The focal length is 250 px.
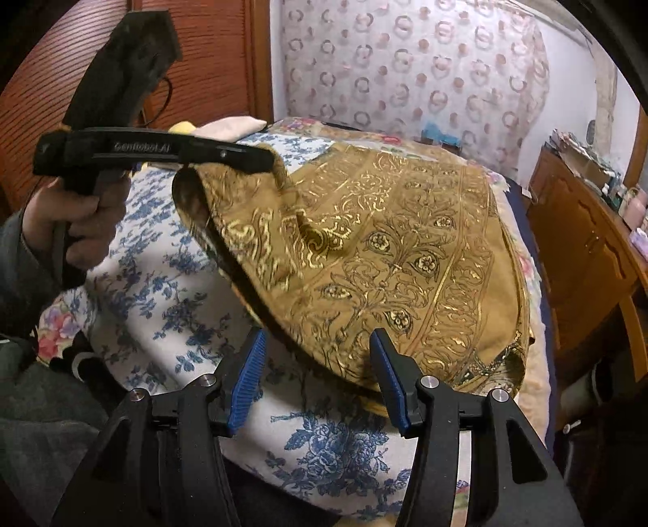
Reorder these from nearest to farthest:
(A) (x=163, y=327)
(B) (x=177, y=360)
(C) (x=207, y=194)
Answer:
1. (C) (x=207, y=194)
2. (B) (x=177, y=360)
3. (A) (x=163, y=327)

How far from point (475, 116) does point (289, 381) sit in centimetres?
215.6

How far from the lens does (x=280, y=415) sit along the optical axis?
0.135 m

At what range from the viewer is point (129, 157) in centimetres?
9.9

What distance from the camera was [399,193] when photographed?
266mm

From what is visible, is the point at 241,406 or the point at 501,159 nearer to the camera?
the point at 241,406

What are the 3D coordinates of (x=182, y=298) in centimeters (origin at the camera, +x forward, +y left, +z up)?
(19.5, 11.8, -2.5)

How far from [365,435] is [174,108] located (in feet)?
4.119

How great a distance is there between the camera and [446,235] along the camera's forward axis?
198mm

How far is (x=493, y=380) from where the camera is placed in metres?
0.137

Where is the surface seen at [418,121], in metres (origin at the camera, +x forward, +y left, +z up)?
(1.660, -0.823, 1.202)

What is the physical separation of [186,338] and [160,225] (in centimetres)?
18.2

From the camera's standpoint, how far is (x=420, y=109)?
5.205 ft

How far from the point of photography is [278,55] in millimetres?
1661

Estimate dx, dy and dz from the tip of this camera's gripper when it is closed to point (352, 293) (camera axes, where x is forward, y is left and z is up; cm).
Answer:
(3.8, -2.2, 2.0)

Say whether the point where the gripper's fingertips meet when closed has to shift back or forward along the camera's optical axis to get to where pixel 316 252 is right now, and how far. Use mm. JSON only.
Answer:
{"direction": "forward", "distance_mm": 63}

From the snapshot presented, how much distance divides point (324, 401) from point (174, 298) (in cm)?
15.1

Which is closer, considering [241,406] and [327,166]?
[241,406]

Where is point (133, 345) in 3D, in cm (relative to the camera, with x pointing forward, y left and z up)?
(20.0, 19.2, -8.0)

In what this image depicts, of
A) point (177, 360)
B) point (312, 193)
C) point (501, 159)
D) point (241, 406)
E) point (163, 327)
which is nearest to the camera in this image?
point (241, 406)

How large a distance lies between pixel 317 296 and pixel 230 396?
0.101 meters

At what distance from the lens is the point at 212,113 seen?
3.334ft

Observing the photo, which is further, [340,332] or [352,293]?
[352,293]

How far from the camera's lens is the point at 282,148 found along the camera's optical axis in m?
0.434

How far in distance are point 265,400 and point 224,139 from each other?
1.653 ft

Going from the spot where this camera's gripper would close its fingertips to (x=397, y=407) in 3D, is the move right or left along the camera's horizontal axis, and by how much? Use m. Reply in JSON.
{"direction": "right", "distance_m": 0.025}

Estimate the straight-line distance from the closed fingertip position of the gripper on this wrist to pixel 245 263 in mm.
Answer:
56
